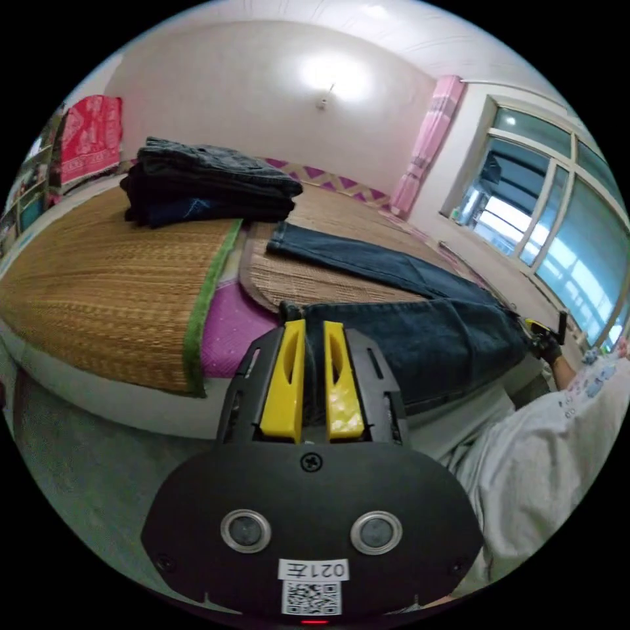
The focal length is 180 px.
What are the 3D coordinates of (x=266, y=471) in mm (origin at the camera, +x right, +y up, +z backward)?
(-15, -44, -43)

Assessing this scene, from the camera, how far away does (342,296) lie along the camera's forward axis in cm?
28.2

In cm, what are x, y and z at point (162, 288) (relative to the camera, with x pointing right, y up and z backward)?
(-17.7, 3.6, -16.5)

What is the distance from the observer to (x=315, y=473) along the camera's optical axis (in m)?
0.043

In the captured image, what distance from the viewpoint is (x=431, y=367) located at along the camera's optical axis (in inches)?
10.22

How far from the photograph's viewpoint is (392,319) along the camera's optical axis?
279 mm

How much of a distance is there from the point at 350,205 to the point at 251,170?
0.980 meters

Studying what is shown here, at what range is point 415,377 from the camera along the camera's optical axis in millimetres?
245

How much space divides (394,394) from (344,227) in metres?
0.635

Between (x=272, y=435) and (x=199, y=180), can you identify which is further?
(x=199, y=180)

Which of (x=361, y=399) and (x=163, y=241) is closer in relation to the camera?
(x=361, y=399)

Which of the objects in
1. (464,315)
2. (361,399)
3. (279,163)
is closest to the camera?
(361,399)

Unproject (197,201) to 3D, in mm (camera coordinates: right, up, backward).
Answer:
(-247, 244, -288)

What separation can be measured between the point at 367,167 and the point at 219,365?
244.5cm

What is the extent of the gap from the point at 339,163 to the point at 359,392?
7.749 feet

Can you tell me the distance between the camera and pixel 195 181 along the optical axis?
252 millimetres

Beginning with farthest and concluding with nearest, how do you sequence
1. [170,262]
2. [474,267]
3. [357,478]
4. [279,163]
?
[279,163] → [474,267] → [170,262] → [357,478]

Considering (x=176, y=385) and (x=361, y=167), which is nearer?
(x=176, y=385)

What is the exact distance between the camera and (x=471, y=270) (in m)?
1.130

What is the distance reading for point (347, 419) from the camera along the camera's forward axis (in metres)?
0.065

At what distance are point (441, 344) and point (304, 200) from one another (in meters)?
0.857

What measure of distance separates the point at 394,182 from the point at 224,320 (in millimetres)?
2562

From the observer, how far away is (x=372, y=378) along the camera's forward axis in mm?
80
